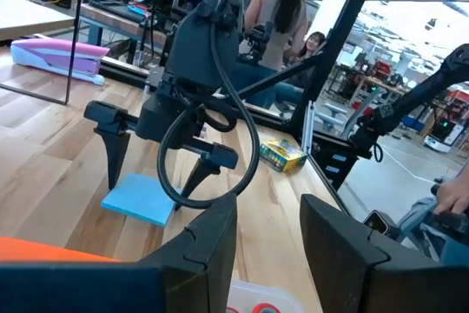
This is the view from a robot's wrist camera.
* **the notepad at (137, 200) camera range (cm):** 35.1
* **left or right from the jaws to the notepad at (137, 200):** left
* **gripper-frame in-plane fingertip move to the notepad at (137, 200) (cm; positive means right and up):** [-14.9, -11.3]
